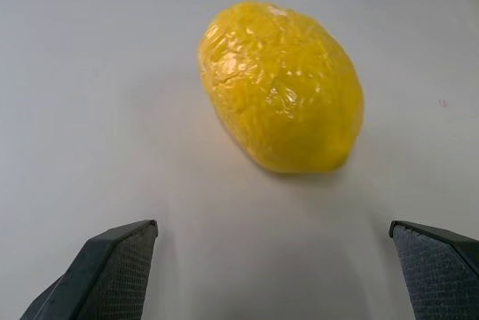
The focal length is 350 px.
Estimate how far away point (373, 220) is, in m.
0.119
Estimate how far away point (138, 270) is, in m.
0.087
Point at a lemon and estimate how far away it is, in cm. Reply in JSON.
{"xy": [281, 86], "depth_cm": 10.6}
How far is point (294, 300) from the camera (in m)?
0.105
